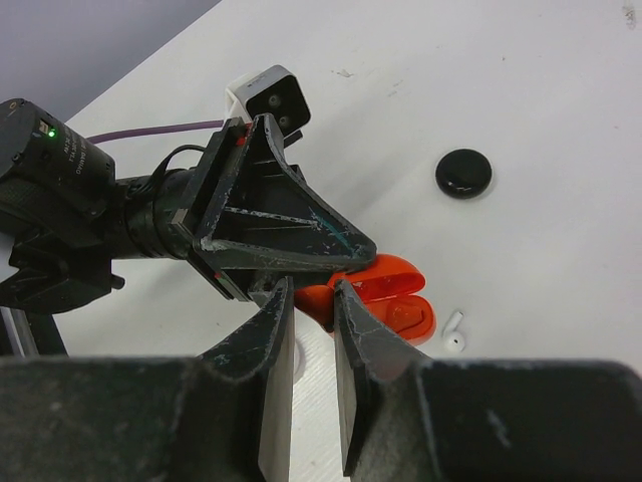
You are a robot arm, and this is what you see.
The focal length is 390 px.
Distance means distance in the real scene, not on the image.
measured distance the spot at pixel x=617, y=226 to the spot at pixel x=606, y=273 ... 1.7 inches
the spot at pixel x=251, y=177 camera distance ... 8.5 inches
distance camera to the spot at pixel x=189, y=218 ... 7.5 inches
depth at the spot at pixel x=461, y=48 ... 16.9 inches
